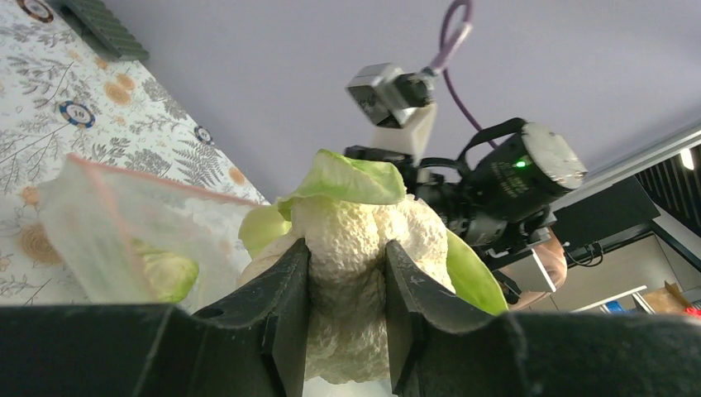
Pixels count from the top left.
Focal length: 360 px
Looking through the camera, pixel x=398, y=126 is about 253 mm away.
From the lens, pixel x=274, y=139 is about 733 mm away.
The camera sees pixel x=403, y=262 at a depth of 113 mm.
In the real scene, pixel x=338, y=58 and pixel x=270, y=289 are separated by 627 mm, point to point.
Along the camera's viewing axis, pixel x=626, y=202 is 835 mm out.
